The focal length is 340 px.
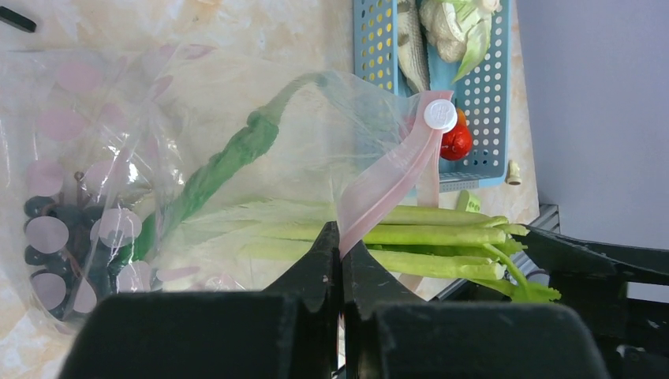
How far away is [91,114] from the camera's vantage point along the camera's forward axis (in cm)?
28.3

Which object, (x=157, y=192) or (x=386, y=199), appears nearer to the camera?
(x=386, y=199)

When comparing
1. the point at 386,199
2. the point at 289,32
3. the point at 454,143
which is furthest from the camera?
the point at 454,143

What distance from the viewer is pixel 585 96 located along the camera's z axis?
0.62 m

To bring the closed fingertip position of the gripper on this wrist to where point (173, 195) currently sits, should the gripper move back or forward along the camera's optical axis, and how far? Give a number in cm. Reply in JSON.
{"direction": "forward", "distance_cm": 16.7}

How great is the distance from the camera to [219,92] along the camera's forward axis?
1.117 ft

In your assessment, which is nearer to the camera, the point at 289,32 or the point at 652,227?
the point at 289,32

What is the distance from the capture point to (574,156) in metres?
0.67

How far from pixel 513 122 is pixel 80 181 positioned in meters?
0.65

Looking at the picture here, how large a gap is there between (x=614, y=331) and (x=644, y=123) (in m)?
0.51

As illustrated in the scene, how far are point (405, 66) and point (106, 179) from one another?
0.35 m

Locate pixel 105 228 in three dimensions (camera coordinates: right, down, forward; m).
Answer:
(-0.202, 0.033, 0.290)

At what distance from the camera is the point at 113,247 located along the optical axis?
0.29 m

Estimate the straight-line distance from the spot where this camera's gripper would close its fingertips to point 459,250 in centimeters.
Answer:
11.9

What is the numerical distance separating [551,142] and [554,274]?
538 mm

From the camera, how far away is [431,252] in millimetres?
239

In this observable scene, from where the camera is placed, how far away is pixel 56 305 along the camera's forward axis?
274 mm

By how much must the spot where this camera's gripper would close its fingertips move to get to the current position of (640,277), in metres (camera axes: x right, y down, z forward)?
(0.194, 0.037, 0.069)

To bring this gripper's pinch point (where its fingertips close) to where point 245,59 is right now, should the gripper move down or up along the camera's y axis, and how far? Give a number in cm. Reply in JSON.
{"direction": "up", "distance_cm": 15.3}

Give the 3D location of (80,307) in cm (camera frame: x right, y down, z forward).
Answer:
(-21.7, 9.9, 28.2)

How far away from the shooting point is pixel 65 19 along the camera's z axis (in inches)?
10.58

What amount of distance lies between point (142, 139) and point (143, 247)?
0.10 metres

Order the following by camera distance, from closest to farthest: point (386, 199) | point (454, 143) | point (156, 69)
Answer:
1. point (386, 199)
2. point (156, 69)
3. point (454, 143)

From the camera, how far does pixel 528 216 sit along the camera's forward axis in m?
0.68

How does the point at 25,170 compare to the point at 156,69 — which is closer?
the point at 25,170

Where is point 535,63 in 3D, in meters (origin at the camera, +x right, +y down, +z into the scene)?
(0.378, -0.244, 0.653)

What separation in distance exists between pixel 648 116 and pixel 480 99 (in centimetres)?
31.1
